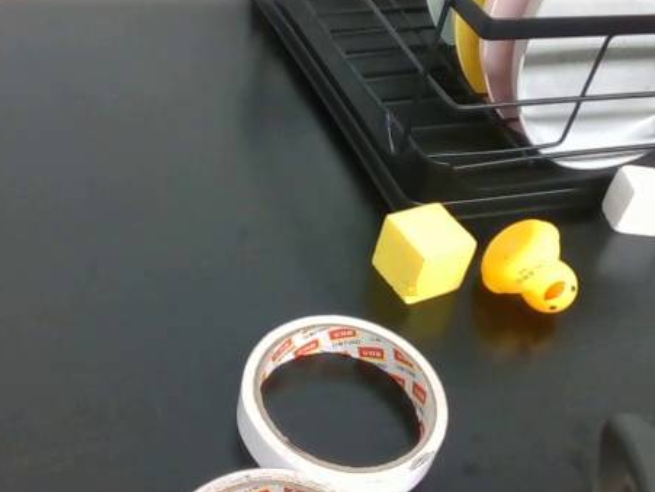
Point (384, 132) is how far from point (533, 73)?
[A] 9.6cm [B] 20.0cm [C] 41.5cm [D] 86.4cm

A

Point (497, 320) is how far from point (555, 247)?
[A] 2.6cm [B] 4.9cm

B

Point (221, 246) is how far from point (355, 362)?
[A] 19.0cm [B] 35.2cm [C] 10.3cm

C

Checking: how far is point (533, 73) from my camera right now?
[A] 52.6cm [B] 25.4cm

A

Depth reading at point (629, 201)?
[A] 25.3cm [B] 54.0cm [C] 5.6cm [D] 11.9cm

B

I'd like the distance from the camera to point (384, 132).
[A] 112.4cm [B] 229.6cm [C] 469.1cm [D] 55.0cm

D

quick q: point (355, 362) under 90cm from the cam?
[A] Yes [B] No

A

